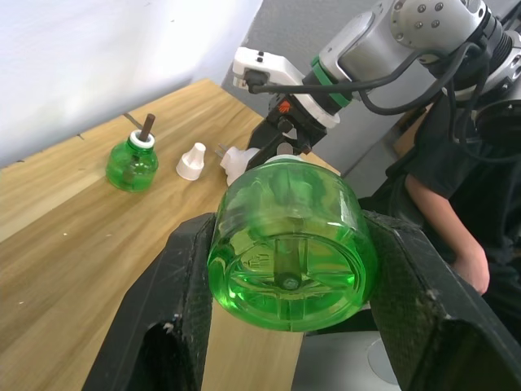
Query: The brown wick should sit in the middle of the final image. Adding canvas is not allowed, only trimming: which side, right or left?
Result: Right
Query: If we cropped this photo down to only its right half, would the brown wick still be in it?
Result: No
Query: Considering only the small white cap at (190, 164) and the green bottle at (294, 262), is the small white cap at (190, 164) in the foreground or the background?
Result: The background
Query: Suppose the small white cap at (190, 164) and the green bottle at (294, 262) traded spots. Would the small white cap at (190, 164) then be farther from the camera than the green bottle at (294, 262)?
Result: No
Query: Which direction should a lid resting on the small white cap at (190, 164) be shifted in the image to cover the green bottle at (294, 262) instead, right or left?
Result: Right
